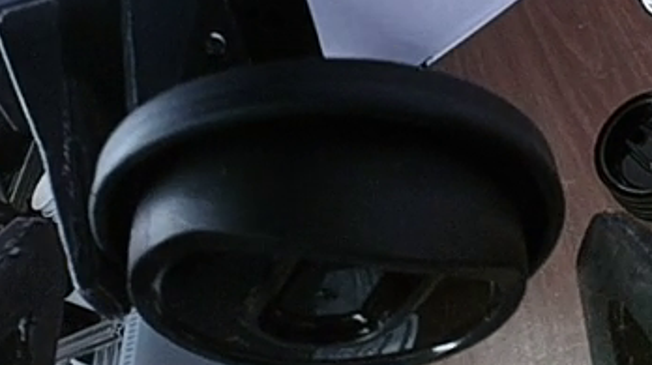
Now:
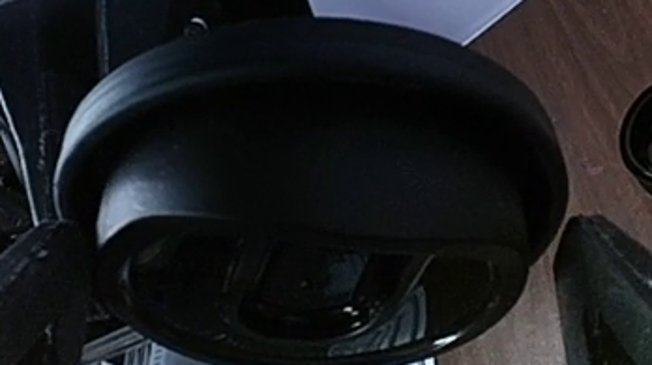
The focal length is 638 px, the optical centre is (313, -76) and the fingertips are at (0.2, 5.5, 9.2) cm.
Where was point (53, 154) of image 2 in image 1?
[80, 162]
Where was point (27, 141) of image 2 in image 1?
[50, 147]
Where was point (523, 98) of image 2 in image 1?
[529, 132]
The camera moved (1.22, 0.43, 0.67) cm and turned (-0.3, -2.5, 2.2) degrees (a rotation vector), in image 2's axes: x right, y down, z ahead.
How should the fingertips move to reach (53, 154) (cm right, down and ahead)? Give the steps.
Same point in image 1: (80, 162)
Lens distortion: too large to triangulate
Estimated depth ≈ 11.6 cm
Right of the camera ≈ -5.3 cm
Down from the camera ≈ 4.7 cm
From the fingertips = (right, down, depth) - fingertips = (-5.3, 4.7, 11.6) - (0.2, 5.5, 9.2) = (-5.5, -0.8, 2.4) cm
Between the fingers? no
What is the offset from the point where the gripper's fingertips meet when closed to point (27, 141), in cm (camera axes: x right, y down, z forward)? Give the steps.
Same point in image 1: (50, 147)
Lens distortion: too large to triangulate
Estimated depth ≈ 11.9 cm
Right of the camera ≈ -6.0 cm
Down from the camera ≈ 4.6 cm
From the fingertips = (right, down, depth) - fingertips = (-6.0, 4.6, 11.9) - (0.2, 5.5, 9.2) = (-6.2, -0.9, 2.7) cm
Between the fingers? no
